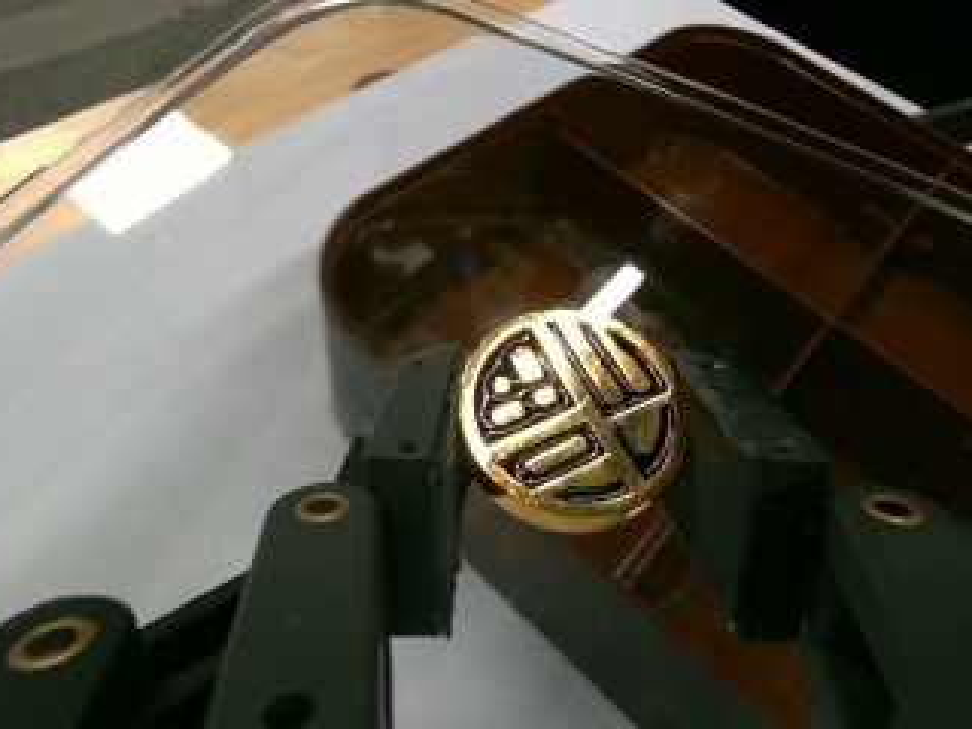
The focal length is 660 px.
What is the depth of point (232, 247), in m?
0.26
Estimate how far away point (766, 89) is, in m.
0.30
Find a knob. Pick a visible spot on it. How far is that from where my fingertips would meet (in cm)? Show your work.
Where the fingertips would meet: at (563, 408), depth: about 11.4 cm
Knob: at (569, 417), depth: about 8.9 cm
Ahead = object depth - fingertip depth = 8.9 - 11.4 = -2.5 cm
Right of the fingertips: about -0.1 cm
Down from the fingertips: about 0.0 cm
Distance = sqrt(ahead^2 + right^2 + down^2) = sqrt((-2.5)^2 + (-0.1)^2 + 0.0^2) = 2.5 cm
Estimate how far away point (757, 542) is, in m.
0.07
